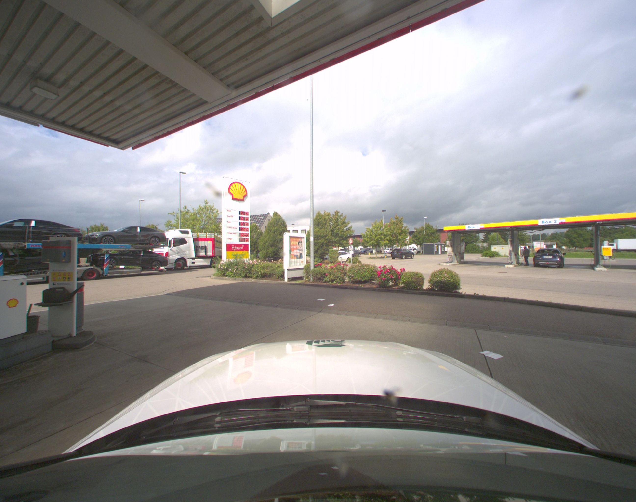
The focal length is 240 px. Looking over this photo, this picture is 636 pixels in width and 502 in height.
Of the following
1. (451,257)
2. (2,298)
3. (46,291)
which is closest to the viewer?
(2,298)

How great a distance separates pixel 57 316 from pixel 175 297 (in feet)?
16.1

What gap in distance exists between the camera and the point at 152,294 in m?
9.72

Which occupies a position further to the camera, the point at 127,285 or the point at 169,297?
the point at 127,285

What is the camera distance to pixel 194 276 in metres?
17.7

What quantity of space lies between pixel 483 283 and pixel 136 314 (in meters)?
14.1

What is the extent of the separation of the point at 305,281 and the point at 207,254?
15704 mm

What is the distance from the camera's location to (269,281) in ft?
41.6

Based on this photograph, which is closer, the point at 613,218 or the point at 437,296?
the point at 437,296

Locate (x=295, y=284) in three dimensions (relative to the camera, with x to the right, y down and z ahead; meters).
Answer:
(-1.30, 1.67, 11.38)

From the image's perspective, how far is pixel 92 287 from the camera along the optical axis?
11762 millimetres

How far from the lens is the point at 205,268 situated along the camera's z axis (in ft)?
83.8

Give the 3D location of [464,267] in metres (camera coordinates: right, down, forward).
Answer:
(12.35, 1.49, 20.72)

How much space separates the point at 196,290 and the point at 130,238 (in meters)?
10.8

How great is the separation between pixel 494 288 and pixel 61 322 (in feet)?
44.4

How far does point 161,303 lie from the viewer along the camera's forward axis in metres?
7.80

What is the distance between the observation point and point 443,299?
742 centimetres

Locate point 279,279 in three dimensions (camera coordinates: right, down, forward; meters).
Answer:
(-2.50, 1.69, 13.75)

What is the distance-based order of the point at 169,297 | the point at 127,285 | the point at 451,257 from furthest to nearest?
the point at 451,257
the point at 127,285
the point at 169,297

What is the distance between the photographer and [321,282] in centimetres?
1171

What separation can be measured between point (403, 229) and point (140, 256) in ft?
123

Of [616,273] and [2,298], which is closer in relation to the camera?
[2,298]

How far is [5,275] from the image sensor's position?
135 inches
